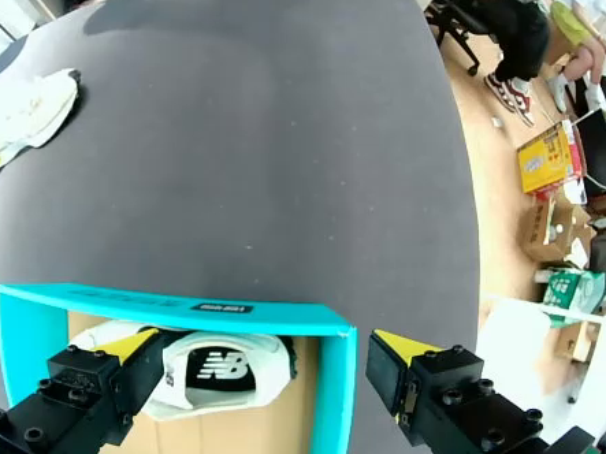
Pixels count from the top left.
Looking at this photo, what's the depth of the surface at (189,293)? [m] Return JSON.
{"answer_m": 0.329}

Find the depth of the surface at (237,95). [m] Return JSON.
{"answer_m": 0.374}

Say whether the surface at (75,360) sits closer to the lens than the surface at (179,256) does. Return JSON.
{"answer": true}

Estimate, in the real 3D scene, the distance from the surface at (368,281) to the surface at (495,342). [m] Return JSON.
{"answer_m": 0.778}

